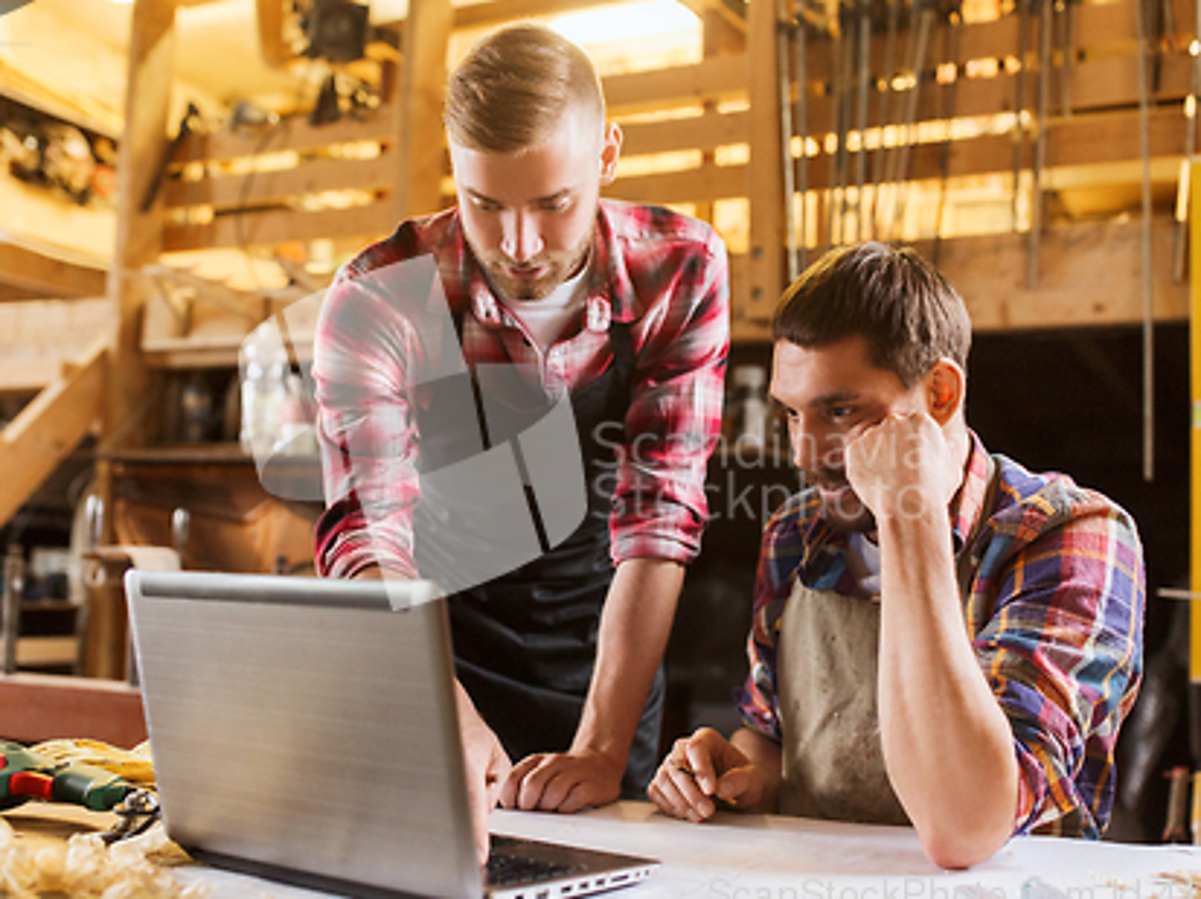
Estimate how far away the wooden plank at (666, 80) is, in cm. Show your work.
Edges: (605, 96), (747, 70)
Physical size: about 36.6 cm
Apparent size = sqrt((747 - 605)^2 + (96 - 70)^2) = 144 px
Focal length: about 1170 px
Depth = focal length * physical size / apparent size = 1170 * 36.6 / 144 = 297.4 cm
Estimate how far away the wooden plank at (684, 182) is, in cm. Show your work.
Edges: (603, 191), (748, 180)
Physical size: about 36.2 cm
Apparent size = sqrt((748 - 603)^2 + (191 - 180)^2) = 145 px
Depth = focal length * physical size / apparent size = 1170 * 36.2 / 145 = 292.1 cm
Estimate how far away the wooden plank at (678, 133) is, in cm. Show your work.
Edges: (623, 139), (749, 127)
Physical size: about 31.6 cm
Apparent size = sqrt((749 - 623)^2 + (139 - 127)^2) = 127 px
Depth = focal length * physical size / apparent size = 1170 * 31.6 / 127 = 291.1 cm
